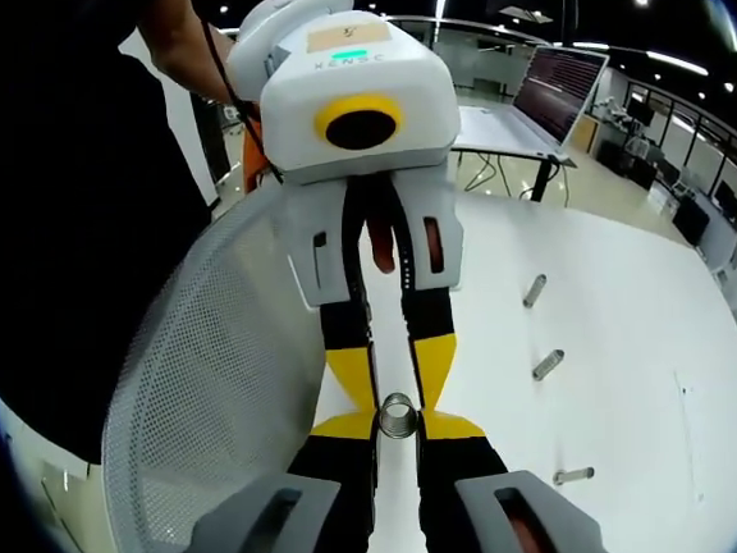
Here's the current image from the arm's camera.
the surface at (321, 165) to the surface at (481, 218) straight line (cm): 45.4
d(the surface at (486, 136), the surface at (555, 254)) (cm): 26.5
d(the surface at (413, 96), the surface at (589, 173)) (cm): 435.1
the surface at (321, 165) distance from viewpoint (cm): 10.4
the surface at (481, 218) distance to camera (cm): 48.5
